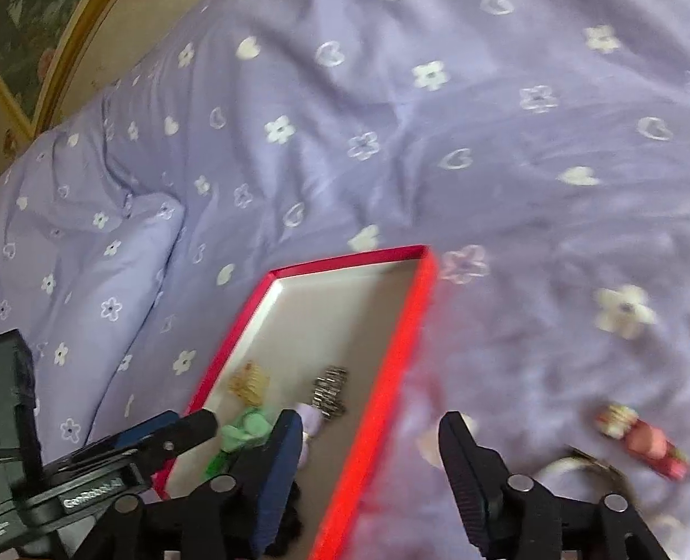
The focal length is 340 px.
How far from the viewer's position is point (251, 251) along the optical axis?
51.9 cm

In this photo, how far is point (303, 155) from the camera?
490mm

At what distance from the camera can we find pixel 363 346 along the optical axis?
28.0cm

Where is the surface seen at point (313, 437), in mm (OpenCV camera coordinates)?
(-25, 116, 235)

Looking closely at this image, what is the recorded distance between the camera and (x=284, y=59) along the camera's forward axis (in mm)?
428

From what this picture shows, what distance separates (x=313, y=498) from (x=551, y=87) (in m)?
0.494

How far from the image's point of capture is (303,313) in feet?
1.178

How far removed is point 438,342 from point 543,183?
0.607ft

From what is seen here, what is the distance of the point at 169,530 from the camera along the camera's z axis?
5.7 cm

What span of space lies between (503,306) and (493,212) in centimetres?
10.7

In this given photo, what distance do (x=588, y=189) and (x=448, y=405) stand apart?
0.226 metres

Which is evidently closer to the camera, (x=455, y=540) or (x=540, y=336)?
(x=455, y=540)

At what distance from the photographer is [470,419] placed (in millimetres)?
183

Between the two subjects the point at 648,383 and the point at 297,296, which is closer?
the point at 648,383

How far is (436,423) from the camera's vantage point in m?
0.195

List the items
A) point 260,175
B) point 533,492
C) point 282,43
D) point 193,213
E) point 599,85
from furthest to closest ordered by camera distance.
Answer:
point 193,213 → point 260,175 → point 282,43 → point 599,85 → point 533,492

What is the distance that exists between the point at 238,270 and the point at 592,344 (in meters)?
0.463

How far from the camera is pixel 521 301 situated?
0.220 m

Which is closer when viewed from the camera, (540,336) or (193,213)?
(540,336)

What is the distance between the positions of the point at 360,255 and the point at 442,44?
31.5 centimetres

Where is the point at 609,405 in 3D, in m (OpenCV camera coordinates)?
(0.145, 0.063, 0.137)

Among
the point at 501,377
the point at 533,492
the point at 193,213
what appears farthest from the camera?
the point at 193,213

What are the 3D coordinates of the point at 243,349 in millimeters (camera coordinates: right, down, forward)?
(-115, 76, 367)
